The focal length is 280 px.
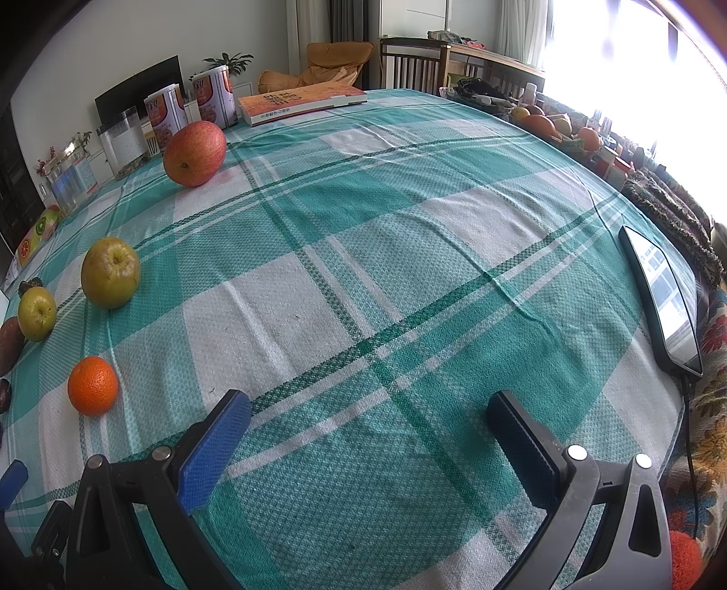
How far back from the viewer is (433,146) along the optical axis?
259 mm

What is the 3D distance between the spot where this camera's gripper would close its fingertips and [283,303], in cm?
6.1

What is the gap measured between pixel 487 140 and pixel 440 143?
85 millimetres

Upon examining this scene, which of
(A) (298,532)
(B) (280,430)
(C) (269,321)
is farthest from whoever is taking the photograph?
(C) (269,321)

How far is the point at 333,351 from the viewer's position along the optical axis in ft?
0.40

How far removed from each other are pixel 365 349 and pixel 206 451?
7.8 centimetres

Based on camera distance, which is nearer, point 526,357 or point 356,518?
point 356,518

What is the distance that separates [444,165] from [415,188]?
0.06 meters

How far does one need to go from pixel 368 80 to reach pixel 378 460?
102.30 inches

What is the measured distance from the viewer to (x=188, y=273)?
154 millimetres

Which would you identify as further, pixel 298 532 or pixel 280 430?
pixel 280 430

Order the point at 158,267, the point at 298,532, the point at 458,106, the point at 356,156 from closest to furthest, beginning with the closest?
the point at 298,532 < the point at 158,267 < the point at 356,156 < the point at 458,106

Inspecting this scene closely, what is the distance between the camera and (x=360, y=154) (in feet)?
0.79

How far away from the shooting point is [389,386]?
113mm

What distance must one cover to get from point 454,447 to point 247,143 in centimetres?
37.7

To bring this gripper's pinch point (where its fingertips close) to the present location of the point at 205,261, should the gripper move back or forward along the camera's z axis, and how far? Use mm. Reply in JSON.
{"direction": "forward", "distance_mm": 30}

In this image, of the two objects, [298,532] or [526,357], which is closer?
[298,532]

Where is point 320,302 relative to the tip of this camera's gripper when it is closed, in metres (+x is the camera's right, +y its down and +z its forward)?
(-0.025, -0.042, 0.010)

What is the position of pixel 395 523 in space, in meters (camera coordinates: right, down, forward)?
(0.010, 0.077, 0.080)

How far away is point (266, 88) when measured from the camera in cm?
127.3

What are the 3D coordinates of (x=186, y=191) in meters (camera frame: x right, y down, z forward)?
(-0.183, -0.122, 0.219)

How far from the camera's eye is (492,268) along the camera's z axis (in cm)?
15.3

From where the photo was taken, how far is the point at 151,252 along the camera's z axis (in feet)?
0.55

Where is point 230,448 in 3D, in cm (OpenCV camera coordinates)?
(-5.0, 4.9, 8.4)

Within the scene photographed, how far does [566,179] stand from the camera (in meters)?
0.24

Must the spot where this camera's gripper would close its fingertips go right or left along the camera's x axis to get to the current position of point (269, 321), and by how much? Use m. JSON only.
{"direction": "left", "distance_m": 0.049}

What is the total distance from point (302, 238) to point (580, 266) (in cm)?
19.3
